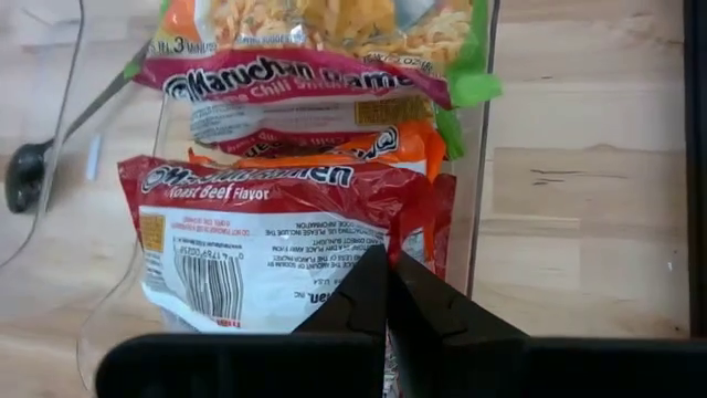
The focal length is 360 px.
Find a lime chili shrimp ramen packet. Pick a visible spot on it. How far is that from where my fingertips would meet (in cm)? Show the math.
Where the fingertips would meet: at (389, 262), depth ~ 10.9 cm
Lime chili shrimp ramen packet: at (246, 51), depth ~ 12.4 cm
Ahead = object depth - fingertip depth = 12.4 - 10.9 = 1.5 cm
Right of the fingertips ~ -4.8 cm
Down from the fingertips ~ -7.0 cm
Total distance = sqrt(ahead**2 + right**2 + down**2) = sqrt(1.5**2 + (-4.8)**2 + (-7.0)**2) = 8.6 cm
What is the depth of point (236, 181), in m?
0.133
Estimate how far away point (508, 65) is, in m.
0.242
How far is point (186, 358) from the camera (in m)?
0.034
